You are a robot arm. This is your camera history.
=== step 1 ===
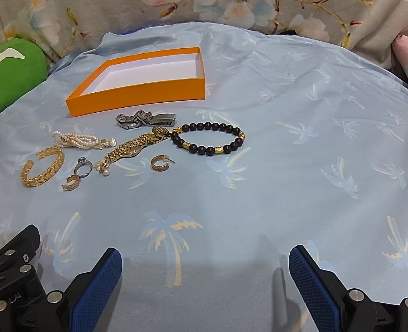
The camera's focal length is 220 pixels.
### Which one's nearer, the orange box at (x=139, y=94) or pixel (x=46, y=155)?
pixel (x=46, y=155)

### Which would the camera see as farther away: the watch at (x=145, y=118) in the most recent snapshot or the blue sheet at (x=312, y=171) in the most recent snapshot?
watch

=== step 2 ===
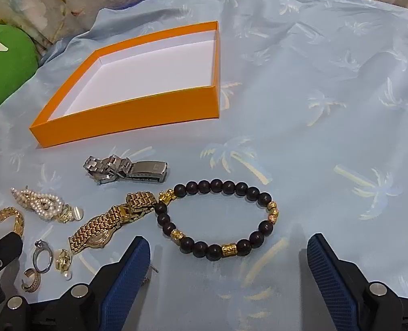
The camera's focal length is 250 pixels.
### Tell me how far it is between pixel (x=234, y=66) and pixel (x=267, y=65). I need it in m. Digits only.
0.039

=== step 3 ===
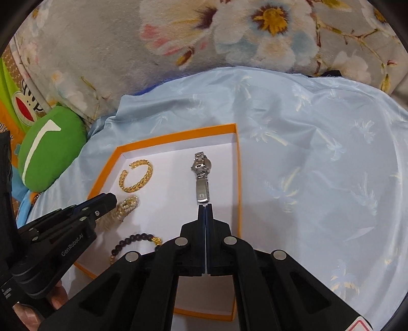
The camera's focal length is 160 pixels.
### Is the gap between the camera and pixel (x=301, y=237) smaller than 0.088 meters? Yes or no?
no

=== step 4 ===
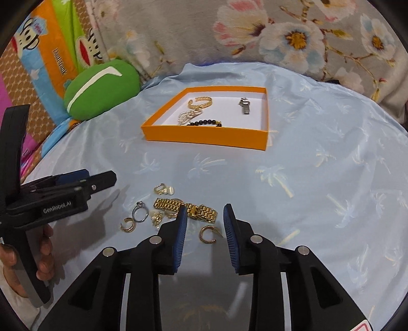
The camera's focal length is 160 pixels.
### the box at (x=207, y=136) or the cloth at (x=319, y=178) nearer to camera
cloth

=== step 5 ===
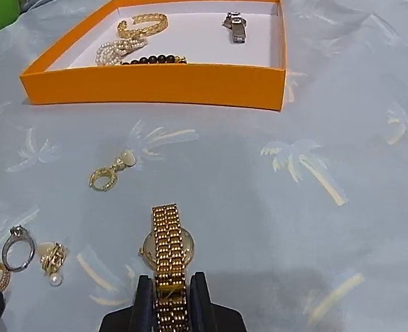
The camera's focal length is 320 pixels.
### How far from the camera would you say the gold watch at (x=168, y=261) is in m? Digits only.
0.129

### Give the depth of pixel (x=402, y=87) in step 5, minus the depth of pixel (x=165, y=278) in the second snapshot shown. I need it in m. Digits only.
0.104

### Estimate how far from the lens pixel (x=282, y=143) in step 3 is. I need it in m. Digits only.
0.181

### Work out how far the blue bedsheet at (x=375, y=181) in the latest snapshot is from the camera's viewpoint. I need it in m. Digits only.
0.160

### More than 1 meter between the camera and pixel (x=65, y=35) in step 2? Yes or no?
no

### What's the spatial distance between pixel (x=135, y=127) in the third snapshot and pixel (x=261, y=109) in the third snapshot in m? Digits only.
0.255

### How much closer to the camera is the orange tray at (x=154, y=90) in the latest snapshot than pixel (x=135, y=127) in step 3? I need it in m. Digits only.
0.097

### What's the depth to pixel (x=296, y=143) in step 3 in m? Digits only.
0.170

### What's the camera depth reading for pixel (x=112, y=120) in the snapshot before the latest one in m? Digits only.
0.387

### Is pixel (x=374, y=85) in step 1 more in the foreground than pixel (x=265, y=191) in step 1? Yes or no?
no

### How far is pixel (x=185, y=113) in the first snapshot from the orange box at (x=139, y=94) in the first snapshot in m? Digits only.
0.077

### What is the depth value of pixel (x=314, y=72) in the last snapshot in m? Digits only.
0.244

